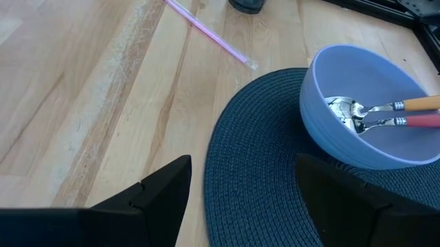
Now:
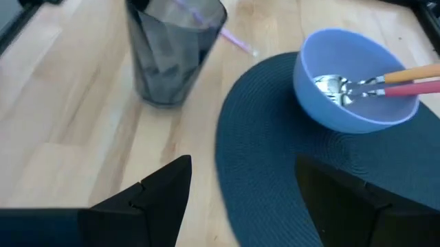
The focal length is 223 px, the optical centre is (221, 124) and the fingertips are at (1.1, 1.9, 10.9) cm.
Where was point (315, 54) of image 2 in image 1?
[327, 72]
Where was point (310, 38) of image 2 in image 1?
[321, 54]
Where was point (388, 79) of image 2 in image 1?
[408, 106]
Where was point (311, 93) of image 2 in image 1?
[320, 115]
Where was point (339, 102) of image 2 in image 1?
[352, 129]
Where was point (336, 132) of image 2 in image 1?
[345, 165]
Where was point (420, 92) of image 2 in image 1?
out of view
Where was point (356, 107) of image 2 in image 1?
[372, 137]
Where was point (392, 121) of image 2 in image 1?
[415, 160]
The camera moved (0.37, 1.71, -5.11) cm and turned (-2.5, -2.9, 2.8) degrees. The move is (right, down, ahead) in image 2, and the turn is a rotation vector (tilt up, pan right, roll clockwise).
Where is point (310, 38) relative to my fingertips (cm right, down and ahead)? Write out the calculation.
Same point in image 1: (321, 54)
Lens distortion: small
Corrected for the turn = (321, 54) rotated by (2.5, 2.9, -2.8) degrees = (333, 36)
Shift in x = 333 - 310 = 23 px
Pixels from centre = 333 - 221 = 112 px
Depth = (focal length * move right - pixels from centre * move ahead) / shift = (223 * 0.37 - 112 * (-5.11)) / 23 = (82.51 - (-572.32)) / 23 = 654.83 / 23 = 28.5 cm
Right of the camera = (x - centre x) * depth / focal length = (310 - 221) * 28.5 / 223 = 11.4 cm
Down from the camera = (y - centre y) * depth / focal length = (38 - 124) * 28.5 / 223 = -11.0 cm
From the fingertips = (right, down, depth) - fingertips = (11.4, -11.0, 28.5) - (1.1, 1.9, 10.9) = (10.3, -12.9, 17.6) cm
Is that point where the fingertips would close? no
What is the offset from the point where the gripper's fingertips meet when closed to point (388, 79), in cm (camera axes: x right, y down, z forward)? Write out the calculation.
Same point in image 1: (408, 106)
Lens distortion: small
Corrected for the turn = (408, 106) rotated by (2.5, 2.9, -2.8) degrees = (428, 85)
Shift in x = 428 - 388 = 40 px
Pixels from centre = 428 - 221 = 207 px
Depth = (focal length * move right - pixels from centre * move ahead) / shift = (223 * 0.37 - 207 * (-5.11)) / 40 = (82.51 - (-1057.77)) / 40 = 1140.28 / 40 = 28.5 cm
Right of the camera ~ 21.6 cm
Down from the camera ~ -5.9 cm
From the fingertips = (right, down, depth) - fingertips = (21.6, -5.9, 28.5) - (1.1, 1.9, 10.9) = (20.5, -7.8, 17.6) cm
Is that point where the fingertips would close? no
